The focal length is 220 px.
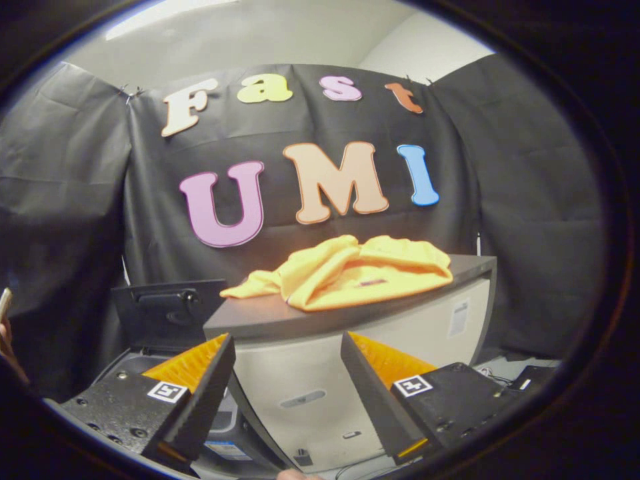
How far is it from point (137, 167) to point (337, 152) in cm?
74.0

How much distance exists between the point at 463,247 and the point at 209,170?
1.05 meters

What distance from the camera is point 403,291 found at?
160 millimetres

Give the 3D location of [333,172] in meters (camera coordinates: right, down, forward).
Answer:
(0.050, -0.257, 0.696)

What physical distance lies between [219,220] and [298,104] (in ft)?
1.94

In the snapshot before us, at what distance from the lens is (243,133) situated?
2.109ft

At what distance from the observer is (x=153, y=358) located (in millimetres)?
348

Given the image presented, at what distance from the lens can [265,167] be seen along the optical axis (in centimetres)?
65.6

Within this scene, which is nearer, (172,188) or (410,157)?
(172,188)

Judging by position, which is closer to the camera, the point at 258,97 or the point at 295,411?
the point at 295,411

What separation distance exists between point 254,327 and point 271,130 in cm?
74.1

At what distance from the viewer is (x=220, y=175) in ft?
2.08

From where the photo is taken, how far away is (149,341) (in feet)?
1.26

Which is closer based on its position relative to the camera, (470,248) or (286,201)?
(286,201)

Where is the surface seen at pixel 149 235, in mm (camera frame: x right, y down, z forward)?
(-581, -25, 584)

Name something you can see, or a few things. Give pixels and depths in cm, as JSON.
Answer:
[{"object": "white label", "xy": [459, 319], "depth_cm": 20.1}, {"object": "crumpled yellow-orange garment", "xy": [351, 273], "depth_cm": 20.2}, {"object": "dark panel", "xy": [167, 313], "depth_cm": 39.5}, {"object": "small square black-and-white marker", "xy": [167, 391], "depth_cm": 4.7}]

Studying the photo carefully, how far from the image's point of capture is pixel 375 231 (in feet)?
2.39

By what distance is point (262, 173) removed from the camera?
0.66 meters
